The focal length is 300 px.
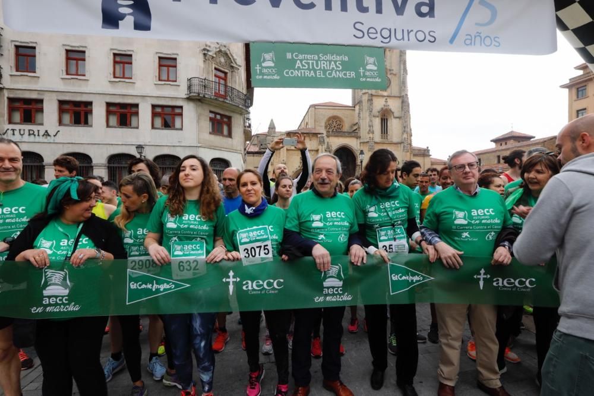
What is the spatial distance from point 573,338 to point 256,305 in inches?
87.7

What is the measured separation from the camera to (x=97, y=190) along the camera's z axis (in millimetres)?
2688

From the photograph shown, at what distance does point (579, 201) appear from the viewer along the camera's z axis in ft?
5.01

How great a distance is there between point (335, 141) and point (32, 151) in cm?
4227

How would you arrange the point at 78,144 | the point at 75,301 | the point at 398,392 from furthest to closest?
the point at 78,144
the point at 398,392
the point at 75,301

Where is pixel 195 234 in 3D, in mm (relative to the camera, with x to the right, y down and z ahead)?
(-952, 344, 2816)

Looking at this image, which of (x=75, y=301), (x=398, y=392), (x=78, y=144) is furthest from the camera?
(x=78, y=144)

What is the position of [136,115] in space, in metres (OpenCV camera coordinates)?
(-10.59, -5.44, 19.86)

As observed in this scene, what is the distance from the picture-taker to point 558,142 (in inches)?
73.6

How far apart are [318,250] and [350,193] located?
4258 mm

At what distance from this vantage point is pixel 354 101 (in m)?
61.6

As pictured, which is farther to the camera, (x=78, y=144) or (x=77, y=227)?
(x=78, y=144)

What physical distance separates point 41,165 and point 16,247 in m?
20.8

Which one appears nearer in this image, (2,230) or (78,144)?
(2,230)

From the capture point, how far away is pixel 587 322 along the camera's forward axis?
60.3 inches

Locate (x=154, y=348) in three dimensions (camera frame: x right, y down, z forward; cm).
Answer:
(-162, 170, 342)

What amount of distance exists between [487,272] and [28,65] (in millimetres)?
25472

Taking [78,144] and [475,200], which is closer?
[475,200]

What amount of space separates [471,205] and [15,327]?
405 centimetres

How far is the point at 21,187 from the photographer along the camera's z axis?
2.96 metres

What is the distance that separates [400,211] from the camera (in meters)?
3.08

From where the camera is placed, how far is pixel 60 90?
18.5m

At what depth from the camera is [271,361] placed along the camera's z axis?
3.69 metres
